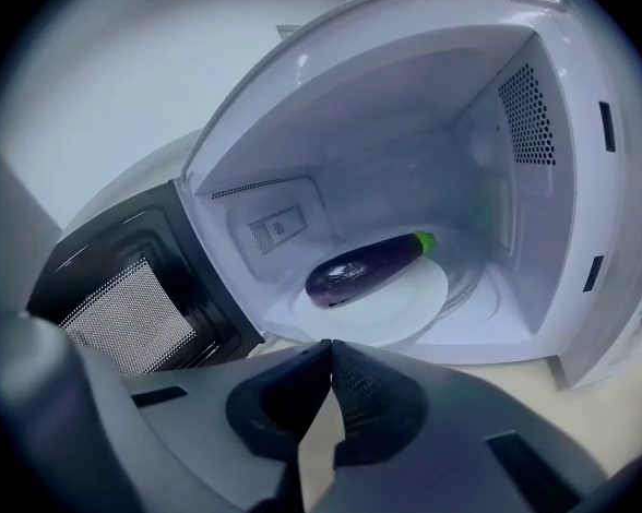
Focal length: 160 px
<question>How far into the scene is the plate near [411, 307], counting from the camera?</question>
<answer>0.139 m.</answer>
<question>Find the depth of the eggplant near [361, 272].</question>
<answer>0.164 m.</answer>
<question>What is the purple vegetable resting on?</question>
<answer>It is resting on a white plate.</answer>
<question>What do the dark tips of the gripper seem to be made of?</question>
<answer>They seem to be made of black rubber or plastic.</answer>
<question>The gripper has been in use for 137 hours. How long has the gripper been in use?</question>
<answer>The gripper has been in use for 137 hours.</answer>
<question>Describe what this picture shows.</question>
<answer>A gripper points toward an open white microwave that holds an eggplant on a white plate.</answer>
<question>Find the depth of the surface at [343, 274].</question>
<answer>0.166 m.</answer>
